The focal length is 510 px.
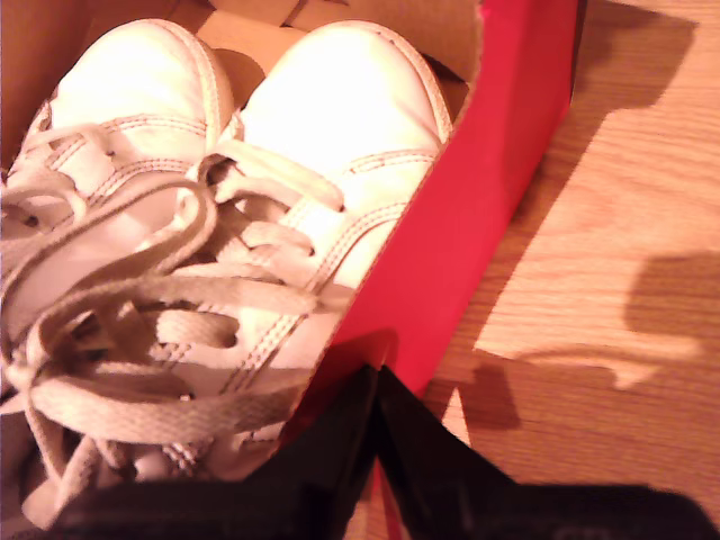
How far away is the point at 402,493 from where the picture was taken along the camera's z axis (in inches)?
3.53

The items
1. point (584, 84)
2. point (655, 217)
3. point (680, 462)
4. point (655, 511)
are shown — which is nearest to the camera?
point (655, 511)

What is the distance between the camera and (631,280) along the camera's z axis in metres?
0.175

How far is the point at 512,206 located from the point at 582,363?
0.060m

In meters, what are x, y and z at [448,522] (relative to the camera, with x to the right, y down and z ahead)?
(0.010, 0.030, 0.061)

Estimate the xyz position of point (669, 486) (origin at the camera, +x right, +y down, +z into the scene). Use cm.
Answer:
(9.1, 6.5, 15.5)

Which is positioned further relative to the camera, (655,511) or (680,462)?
(680,462)

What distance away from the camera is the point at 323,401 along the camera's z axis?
0.111 metres

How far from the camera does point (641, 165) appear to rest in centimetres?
18.6

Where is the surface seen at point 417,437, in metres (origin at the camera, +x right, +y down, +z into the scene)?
(0.009, 0.030, 0.093)

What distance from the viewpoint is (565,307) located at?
0.588ft

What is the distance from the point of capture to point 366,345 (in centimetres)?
11.9

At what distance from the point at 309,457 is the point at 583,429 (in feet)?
0.376

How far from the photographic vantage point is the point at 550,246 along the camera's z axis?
187mm

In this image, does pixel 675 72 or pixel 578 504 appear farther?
pixel 675 72

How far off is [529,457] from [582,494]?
0.400 feet

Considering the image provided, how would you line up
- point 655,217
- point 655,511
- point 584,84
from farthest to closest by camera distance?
point 584,84 → point 655,217 → point 655,511

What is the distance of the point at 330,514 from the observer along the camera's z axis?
0.234 feet

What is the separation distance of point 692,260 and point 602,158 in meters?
0.048

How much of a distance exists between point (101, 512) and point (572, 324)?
158 mm

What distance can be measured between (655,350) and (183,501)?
15.9 centimetres

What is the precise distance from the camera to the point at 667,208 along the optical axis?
0.179 metres

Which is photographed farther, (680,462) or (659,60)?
(659,60)
